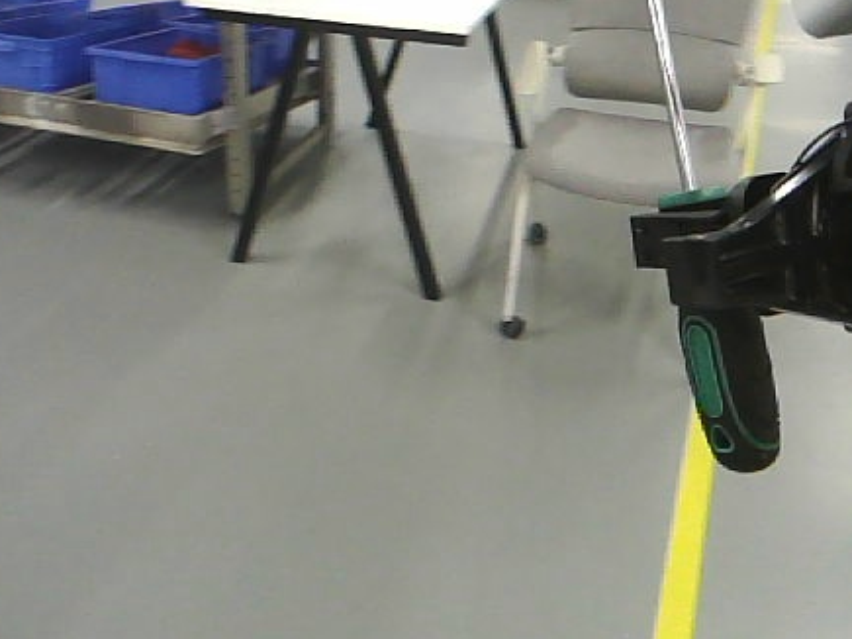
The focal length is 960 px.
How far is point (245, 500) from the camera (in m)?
1.81
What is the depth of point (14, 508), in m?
1.82
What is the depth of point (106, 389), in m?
2.17
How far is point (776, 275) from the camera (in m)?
0.29
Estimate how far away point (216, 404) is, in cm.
209.0
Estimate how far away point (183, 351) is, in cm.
225.0
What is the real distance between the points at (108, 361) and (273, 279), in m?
0.49
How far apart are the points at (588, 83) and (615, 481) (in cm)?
99.7
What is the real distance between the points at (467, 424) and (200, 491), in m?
0.57
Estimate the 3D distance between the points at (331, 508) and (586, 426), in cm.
57.6
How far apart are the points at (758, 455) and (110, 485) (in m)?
1.71
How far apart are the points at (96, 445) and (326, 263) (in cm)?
83.8
